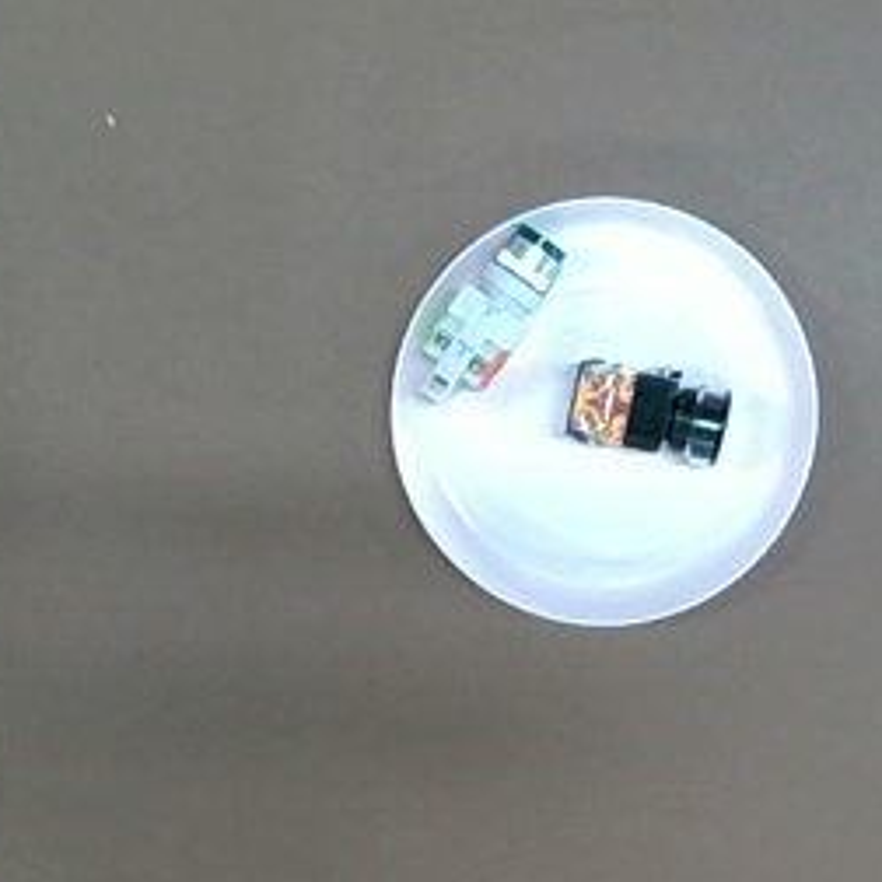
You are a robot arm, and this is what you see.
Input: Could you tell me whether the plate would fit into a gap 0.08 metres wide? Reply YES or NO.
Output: NO
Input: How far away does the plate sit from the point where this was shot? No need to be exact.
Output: 0.61 metres
